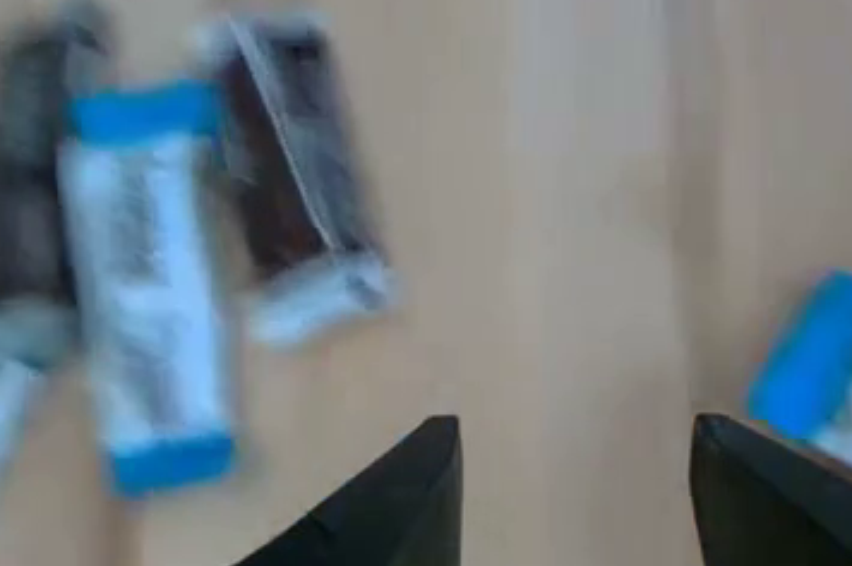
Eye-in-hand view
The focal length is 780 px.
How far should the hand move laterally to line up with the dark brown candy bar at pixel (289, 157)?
61 millimeters to the left.
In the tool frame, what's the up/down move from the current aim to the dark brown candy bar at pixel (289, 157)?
28 millimeters up.
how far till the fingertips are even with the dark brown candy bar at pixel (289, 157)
80 millimeters.
